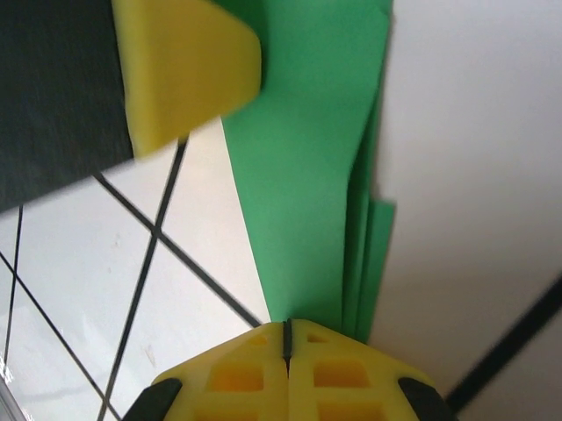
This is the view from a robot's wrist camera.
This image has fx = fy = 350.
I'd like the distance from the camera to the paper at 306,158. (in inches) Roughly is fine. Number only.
3
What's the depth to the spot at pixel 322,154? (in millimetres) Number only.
81
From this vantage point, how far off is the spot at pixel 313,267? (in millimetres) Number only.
88
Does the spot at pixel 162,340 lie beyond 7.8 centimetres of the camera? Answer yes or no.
yes
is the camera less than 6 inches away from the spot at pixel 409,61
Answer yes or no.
yes
